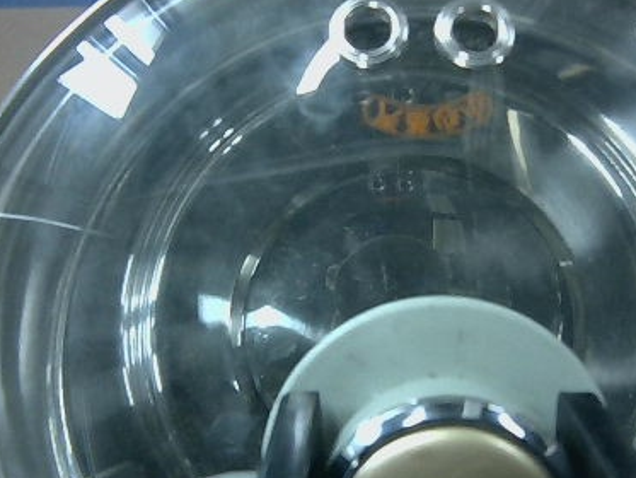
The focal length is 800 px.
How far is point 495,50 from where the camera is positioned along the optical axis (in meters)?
0.183

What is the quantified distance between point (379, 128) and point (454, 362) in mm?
71

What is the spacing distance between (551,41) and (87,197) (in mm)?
113

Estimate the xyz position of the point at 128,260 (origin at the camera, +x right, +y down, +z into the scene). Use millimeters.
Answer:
(-46, 5, 199)

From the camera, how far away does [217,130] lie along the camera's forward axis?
0.635ft

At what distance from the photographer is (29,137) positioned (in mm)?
182

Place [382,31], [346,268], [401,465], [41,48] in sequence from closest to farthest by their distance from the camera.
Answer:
[401,465]
[382,31]
[346,268]
[41,48]

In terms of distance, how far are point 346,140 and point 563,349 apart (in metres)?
0.077

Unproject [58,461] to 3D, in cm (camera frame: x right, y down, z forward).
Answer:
(-6.2, 5.4, 19.8)

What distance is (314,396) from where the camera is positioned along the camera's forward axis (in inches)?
5.85

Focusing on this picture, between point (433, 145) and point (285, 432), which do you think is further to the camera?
point (433, 145)

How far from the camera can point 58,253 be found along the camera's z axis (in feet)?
0.632

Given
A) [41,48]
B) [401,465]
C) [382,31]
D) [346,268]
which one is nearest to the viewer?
[401,465]

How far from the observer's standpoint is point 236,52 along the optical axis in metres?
0.186

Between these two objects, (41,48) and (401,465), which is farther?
(41,48)

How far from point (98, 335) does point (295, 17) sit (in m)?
0.090

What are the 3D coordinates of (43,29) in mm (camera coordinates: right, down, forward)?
(-106, -81, 320)

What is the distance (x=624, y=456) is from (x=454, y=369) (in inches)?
1.28

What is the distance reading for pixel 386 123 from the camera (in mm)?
192

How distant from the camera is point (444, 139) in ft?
0.634

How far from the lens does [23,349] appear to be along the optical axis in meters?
0.193
